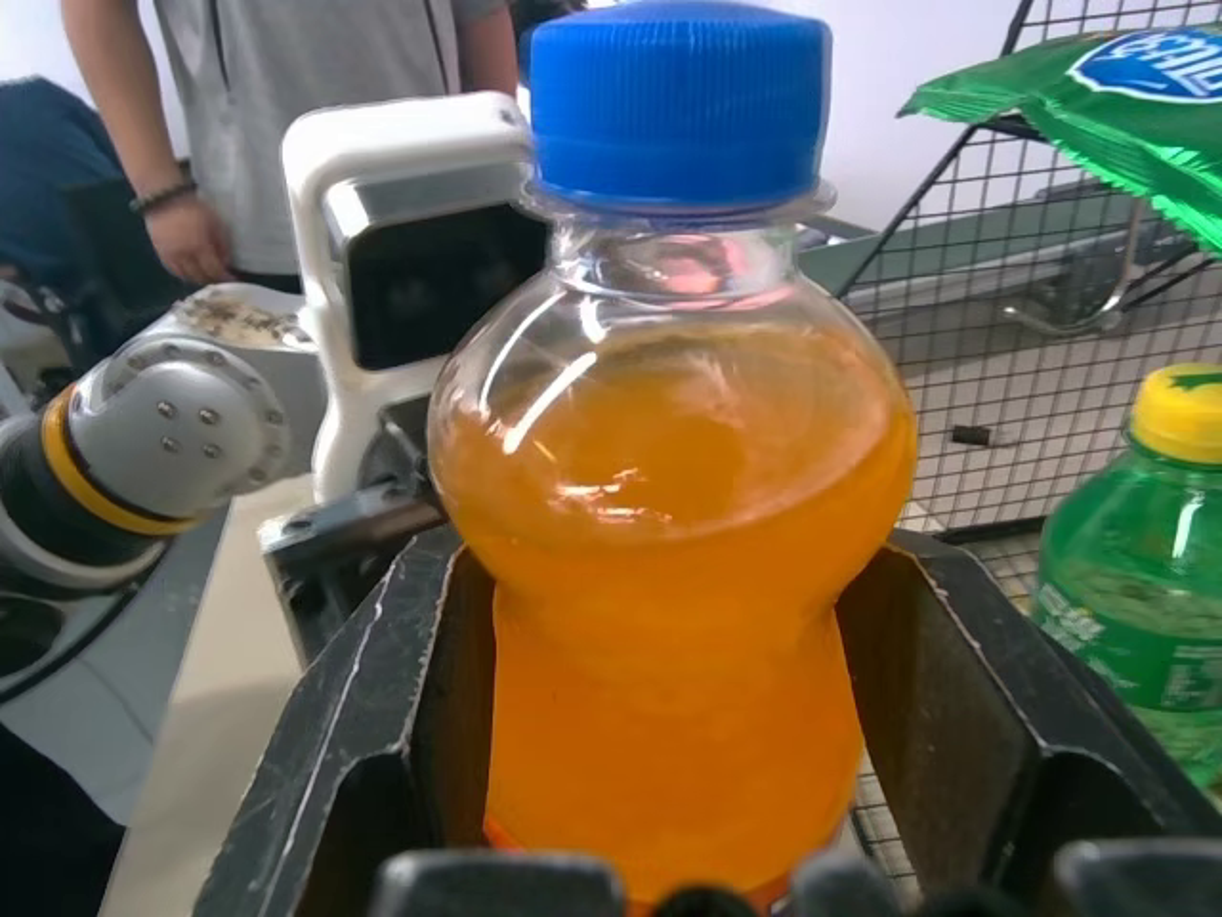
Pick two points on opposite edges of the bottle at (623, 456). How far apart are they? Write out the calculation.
True size ≈ 5.1 cm
Edge pixels: (430, 456), (913, 456)
Size in pixels = 913 - 430 = 483 px
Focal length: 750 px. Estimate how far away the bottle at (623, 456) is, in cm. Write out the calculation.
Depth = focal length × true size / size in pixels = 750 × 5.1 / 483 = 7.9 cm
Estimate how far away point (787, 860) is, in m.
0.095
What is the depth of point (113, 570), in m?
0.255
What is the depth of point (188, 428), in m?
0.219
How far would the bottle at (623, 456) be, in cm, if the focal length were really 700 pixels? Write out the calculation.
Depth = focal length × true size / size in pixels = 700 × 5.1 / 483 = 7.4 cm
